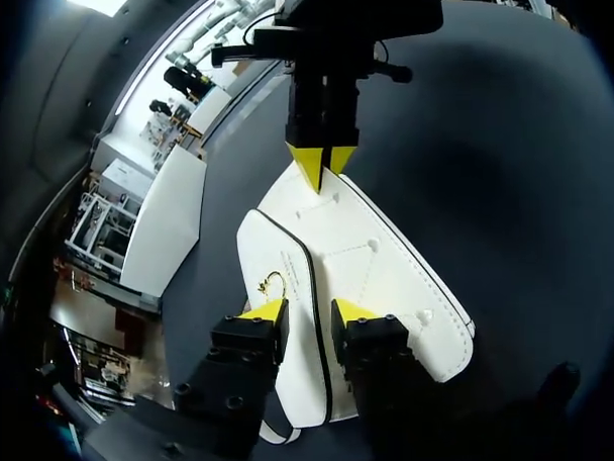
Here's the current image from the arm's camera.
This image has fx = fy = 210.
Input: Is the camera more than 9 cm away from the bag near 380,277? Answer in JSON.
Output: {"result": true}
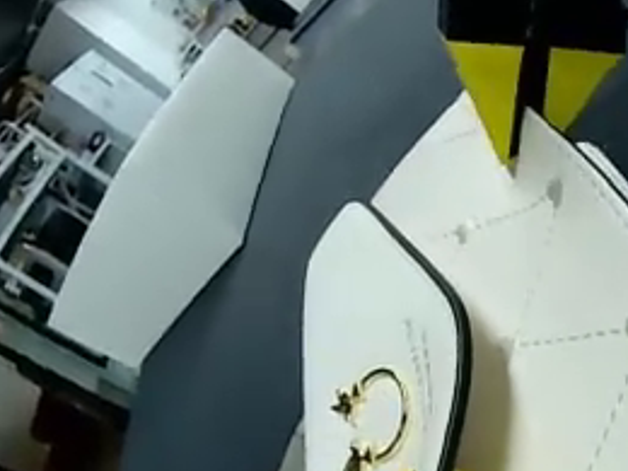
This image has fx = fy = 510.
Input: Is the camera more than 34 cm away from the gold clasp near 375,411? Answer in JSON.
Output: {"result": false}
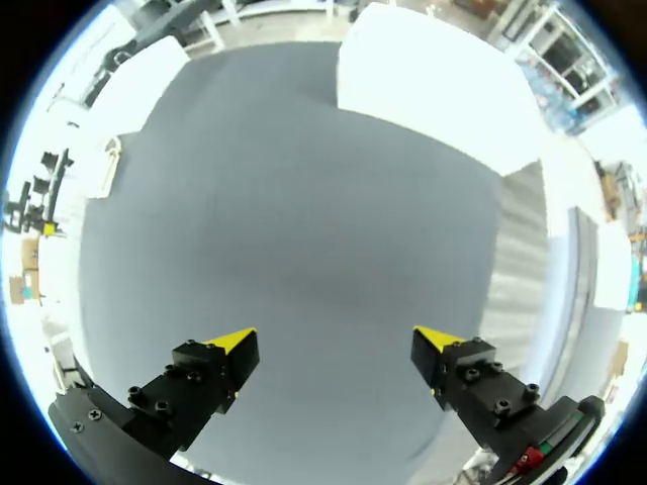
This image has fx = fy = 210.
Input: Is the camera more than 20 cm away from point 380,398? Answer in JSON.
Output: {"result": true}
